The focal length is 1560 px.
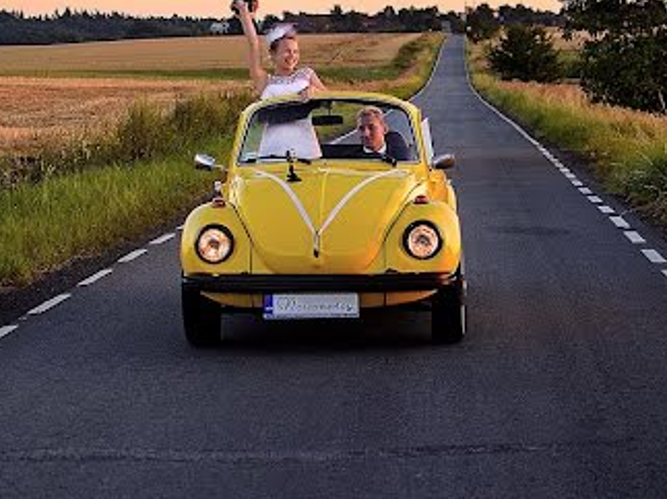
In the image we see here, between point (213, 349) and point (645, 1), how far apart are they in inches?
800

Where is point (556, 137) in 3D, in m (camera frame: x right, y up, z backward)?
(5.21, 2.63, -36.12)

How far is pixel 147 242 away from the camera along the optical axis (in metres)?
16.4

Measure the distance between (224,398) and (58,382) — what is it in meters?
1.08

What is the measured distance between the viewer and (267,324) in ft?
36.1

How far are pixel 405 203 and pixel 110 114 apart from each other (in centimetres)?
3701

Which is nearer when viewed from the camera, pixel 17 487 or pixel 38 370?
pixel 17 487

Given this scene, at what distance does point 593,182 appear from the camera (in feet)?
78.8

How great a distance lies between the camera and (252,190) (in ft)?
32.4

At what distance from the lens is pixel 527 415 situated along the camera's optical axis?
7709 mm

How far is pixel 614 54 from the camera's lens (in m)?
28.7

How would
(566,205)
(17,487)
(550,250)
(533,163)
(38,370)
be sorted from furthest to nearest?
1. (533,163)
2. (566,205)
3. (550,250)
4. (38,370)
5. (17,487)

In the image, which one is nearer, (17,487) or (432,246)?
(17,487)

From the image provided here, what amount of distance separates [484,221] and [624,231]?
75.9 inches

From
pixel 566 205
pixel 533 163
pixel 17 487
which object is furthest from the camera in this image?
pixel 533 163

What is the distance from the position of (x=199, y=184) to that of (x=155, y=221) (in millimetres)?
4337

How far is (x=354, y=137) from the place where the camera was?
1088 cm

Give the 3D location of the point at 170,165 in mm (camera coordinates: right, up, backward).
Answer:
(-2423, 1255, -23620)

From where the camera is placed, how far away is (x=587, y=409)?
7.82 metres

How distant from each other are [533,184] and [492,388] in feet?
50.4

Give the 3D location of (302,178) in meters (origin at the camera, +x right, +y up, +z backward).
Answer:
(-0.19, 0.45, -9.98)

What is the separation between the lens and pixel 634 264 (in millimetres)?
13776

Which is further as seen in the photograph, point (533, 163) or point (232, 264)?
point (533, 163)
